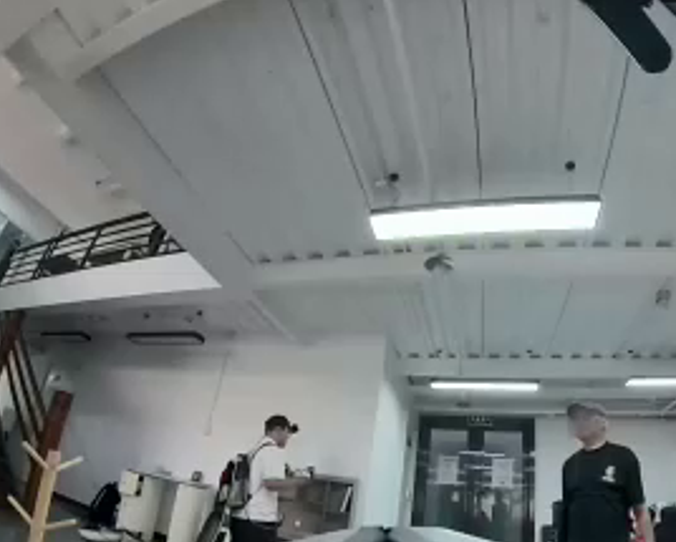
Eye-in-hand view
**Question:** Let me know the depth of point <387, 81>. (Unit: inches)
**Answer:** Roughly 80.0 in from the viewpoint.

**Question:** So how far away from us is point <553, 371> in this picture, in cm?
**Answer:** 413.2 cm or so.

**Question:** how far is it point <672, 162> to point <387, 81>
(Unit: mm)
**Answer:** That's roughly 1825 mm.

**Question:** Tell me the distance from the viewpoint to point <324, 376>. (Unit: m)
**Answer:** The depth is 4.226 m.

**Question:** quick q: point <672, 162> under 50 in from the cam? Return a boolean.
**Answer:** False

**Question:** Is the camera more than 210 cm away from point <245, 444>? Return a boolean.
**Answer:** True

